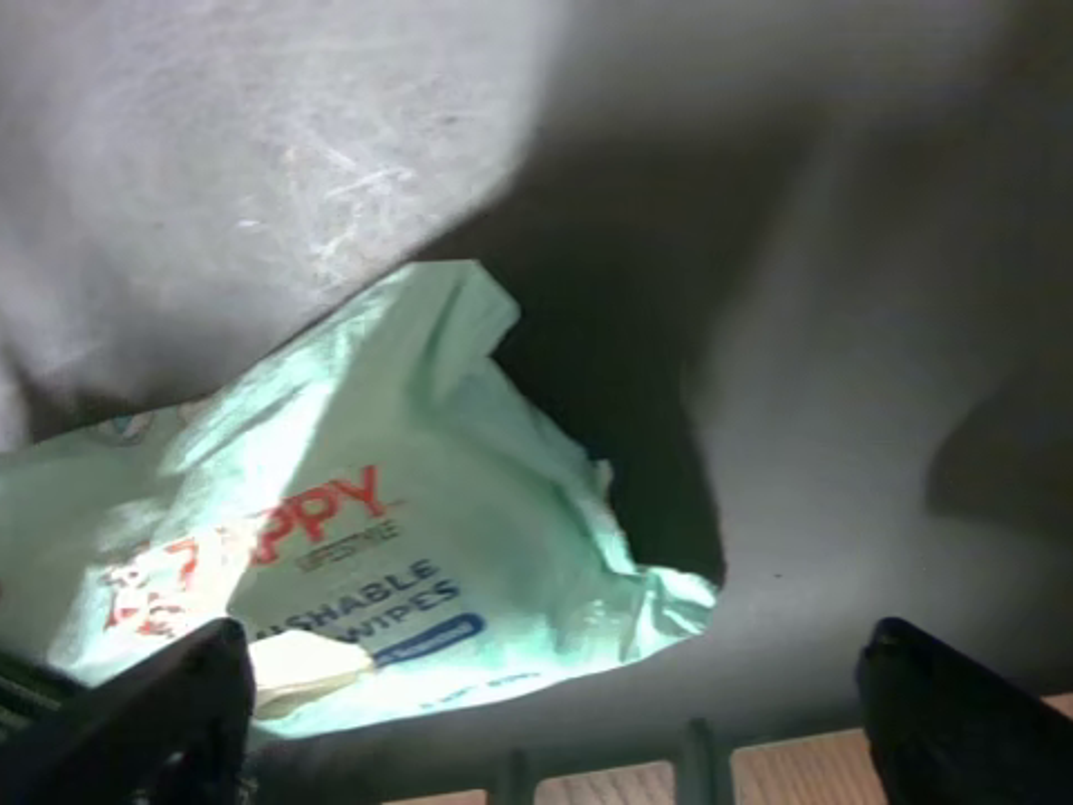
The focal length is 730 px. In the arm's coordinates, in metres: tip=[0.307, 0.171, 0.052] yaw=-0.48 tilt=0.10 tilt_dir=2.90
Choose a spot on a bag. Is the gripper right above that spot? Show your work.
Bag: at (356, 504)
Going straight down, the gripper lands at: (543, 634)
Gap right in the picture: about -0.024 m
Gap up in the picture: about 0.019 m
Picture right, in the arm's axes = (cos(yaw), sin(yaw)) = (cos(-0.48), sin(-0.48)) = (0.887, -0.462)
Picture up, in the arm's axes = (-sin(yaw), cos(yaw)) = (0.462, 0.887)
Move = gap right * picture right + gap up * picture up = -0.024 * (0.887, -0.462) + 0.019 * (0.462, 0.887) = (-0.013, 0.028) m
Target = tip + move = (0.307, 0.171) + (-0.013, 0.028) = (0.294, 0.199) m
Distance to move = sqrt((-0.013)^2 + 0.028^2) = 0.031 m
Lined up (within 0.02 m)? 0.031 >= 0.02, so no
